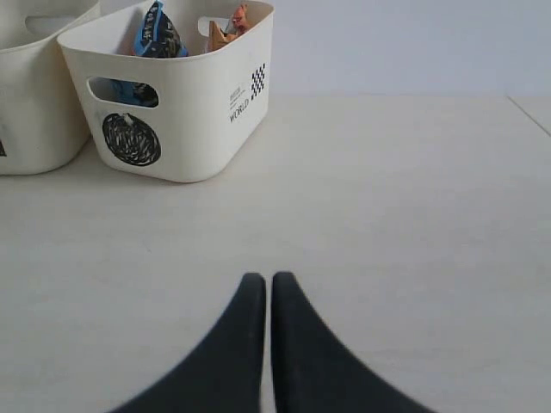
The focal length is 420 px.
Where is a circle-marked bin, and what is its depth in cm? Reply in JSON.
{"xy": [184, 139], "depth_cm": 42.8}
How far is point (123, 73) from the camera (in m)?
0.393
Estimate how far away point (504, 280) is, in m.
0.354
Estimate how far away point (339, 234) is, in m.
0.400
